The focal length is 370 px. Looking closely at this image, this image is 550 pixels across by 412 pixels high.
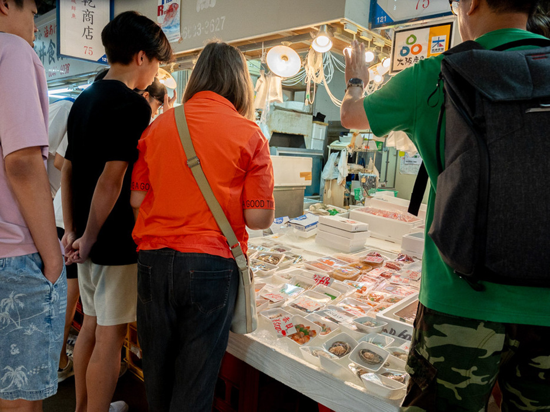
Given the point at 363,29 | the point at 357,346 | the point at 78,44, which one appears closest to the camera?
the point at 357,346

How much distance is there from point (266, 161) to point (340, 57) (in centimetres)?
793

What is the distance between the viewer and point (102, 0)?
15.9ft

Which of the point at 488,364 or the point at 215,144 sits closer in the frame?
the point at 488,364

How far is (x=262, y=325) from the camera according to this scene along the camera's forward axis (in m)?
1.84

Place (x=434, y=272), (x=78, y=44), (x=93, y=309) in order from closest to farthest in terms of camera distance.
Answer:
(x=434, y=272) < (x=93, y=309) < (x=78, y=44)

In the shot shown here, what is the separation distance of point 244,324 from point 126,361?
69.7 inches

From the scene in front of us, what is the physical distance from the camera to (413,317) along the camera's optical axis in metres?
1.94

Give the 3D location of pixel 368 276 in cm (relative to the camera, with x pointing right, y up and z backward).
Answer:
(63, -48, -250)

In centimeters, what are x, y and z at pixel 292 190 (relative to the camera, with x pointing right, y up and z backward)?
(21, 18, -427)

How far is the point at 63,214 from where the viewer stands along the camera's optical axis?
6.35 ft

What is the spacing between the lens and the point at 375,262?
9.16 feet

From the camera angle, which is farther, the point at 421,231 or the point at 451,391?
the point at 421,231

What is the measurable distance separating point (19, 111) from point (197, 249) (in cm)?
72

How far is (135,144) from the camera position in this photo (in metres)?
1.70

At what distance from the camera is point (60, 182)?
227 centimetres

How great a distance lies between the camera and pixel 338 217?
3.36 m

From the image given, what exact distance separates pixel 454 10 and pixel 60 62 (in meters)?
7.84

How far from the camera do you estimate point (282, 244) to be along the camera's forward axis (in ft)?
10.3

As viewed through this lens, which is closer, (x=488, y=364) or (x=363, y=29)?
(x=488, y=364)

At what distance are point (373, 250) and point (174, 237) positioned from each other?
2.15 m

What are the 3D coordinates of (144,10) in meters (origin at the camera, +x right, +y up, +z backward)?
(-1.71, 2.57, -4.82)

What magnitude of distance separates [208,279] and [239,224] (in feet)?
0.83
